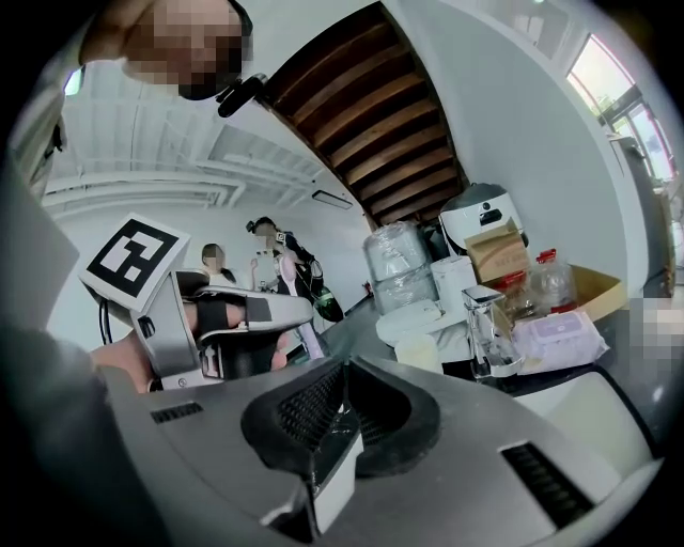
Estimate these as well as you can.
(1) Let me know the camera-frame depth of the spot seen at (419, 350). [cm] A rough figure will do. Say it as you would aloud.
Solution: twenty-eight centimetres
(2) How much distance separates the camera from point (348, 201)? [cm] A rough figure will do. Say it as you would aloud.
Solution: three hundred fifty-four centimetres
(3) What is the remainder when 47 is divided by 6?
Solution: The remainder when 47 is divided by 6 is 5.
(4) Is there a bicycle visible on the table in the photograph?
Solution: No, there is no bicycle visible on the table.
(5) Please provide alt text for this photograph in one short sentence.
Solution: A fisheye view from a gripper shows a cluttered surface in a white-walled room with people in the background.
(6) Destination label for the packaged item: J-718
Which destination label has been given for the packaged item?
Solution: The destination label for the packaged item is J-718.
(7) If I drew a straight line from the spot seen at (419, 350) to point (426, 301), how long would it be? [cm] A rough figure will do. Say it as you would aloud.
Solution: eighty-seven centimetres
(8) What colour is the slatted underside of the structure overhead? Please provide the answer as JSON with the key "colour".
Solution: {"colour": "brown"}
